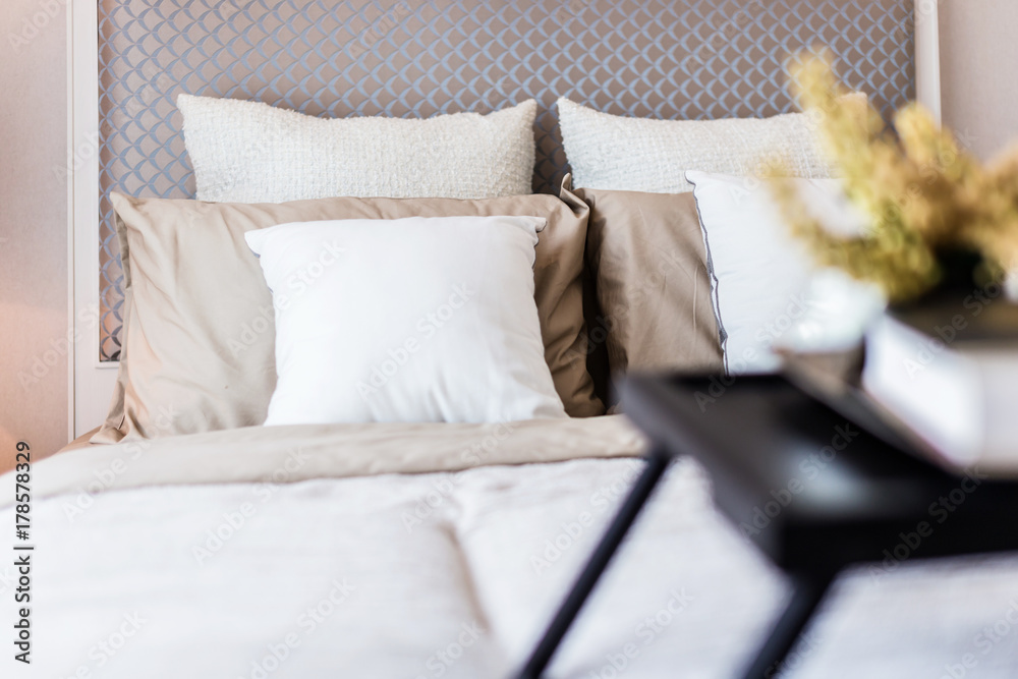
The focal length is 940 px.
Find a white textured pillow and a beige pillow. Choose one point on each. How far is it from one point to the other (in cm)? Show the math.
White textured pillow: at (354, 153), depth ≈ 153.7 cm
Beige pillow: at (234, 309), depth ≈ 136.0 cm
Gap across the image ≈ 30.0 cm
Depth gap = 153.7 - 136.0 = 17.7 cm
Straight-line distance = √(gap across the image² + depth gap²) = √(30.0² + 17.7²) = 34.8 cm
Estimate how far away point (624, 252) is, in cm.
145.9
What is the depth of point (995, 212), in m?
0.67
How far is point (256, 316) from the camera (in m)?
1.36
